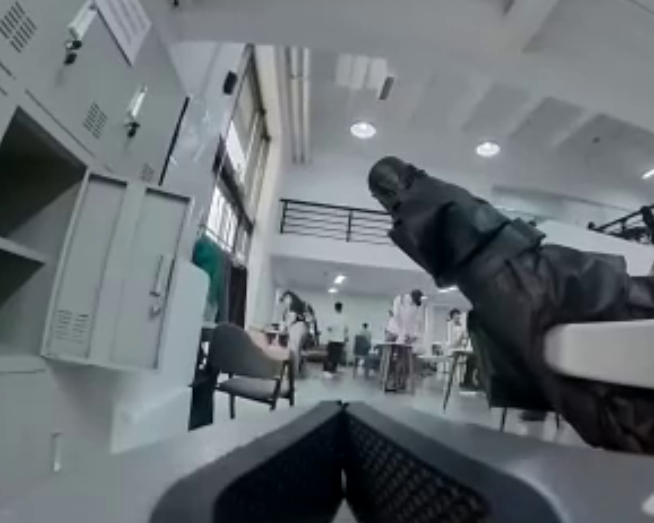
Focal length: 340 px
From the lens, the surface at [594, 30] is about 1492 mm away.
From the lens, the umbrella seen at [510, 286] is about 177 mm away.
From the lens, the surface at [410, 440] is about 82 mm away.
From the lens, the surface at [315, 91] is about 5292 mm away.
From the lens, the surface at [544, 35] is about 1632 mm away.
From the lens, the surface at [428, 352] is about 4977 mm away.
